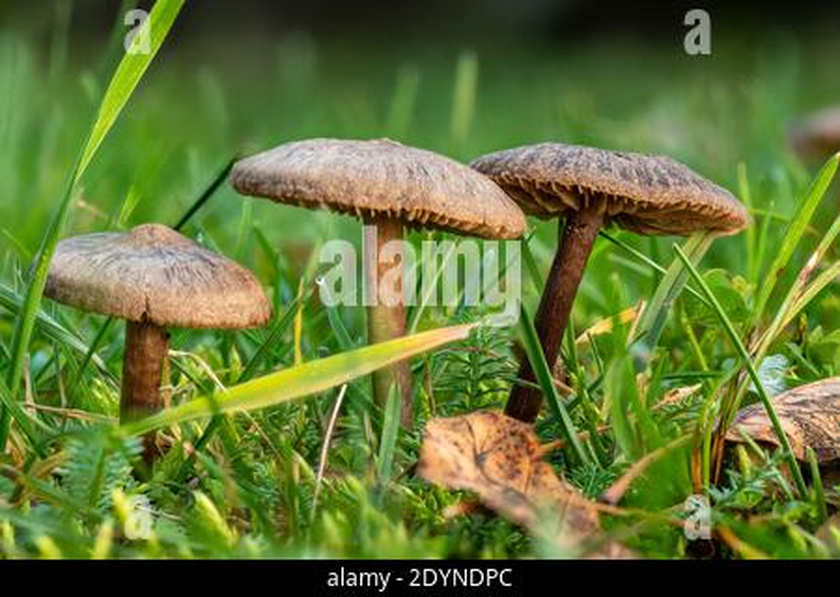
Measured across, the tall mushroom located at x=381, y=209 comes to four centimetres.
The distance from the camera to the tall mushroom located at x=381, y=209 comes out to twenty-four centimetres.
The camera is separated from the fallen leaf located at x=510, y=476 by twenty-three centimetres.
